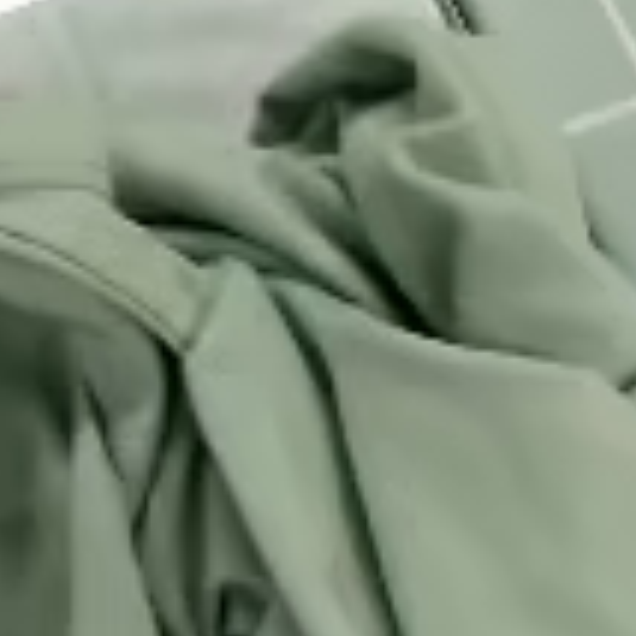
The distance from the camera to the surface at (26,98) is 37.9 cm.
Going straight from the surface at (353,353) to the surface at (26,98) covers 12.6 cm.
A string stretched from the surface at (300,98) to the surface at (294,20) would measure 3.9 cm.
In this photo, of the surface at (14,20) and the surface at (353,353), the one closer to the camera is the surface at (353,353).
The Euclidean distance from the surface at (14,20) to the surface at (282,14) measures 7.5 cm.
